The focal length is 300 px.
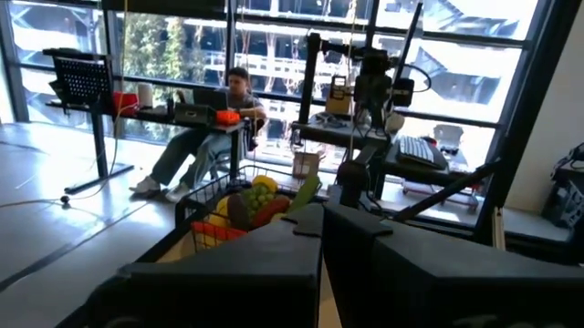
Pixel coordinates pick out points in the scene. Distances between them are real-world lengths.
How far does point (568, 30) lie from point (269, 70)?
9.899 ft

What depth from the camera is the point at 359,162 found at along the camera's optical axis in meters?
0.845

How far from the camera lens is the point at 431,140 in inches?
63.35

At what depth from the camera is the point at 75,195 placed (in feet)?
8.302

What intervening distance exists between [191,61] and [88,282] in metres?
2.695

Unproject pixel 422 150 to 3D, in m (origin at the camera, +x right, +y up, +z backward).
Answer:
(0.563, 0.075, -1.302)

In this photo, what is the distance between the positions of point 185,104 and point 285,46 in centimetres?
163.5

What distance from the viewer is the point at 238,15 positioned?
3.321 m

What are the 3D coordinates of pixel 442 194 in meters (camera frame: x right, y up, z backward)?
(0.399, -0.073, -0.796)

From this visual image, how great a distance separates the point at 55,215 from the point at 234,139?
4.762ft

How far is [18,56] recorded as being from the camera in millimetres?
3732

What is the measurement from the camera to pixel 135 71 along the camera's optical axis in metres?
3.602

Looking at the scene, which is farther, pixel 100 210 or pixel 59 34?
pixel 59 34

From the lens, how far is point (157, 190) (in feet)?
9.119

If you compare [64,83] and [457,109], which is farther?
[457,109]

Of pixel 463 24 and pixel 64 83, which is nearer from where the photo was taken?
pixel 64 83

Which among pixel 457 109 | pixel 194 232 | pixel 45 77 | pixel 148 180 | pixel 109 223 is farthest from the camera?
pixel 45 77

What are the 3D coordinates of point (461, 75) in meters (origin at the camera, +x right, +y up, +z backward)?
(1.801, 1.000, -3.165)

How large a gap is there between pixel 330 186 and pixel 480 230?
455 millimetres

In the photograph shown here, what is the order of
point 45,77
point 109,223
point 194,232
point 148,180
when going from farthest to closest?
point 45,77, point 148,180, point 109,223, point 194,232

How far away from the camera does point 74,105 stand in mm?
2316

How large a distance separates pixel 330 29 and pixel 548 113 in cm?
217.6

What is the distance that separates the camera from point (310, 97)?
1.418 meters
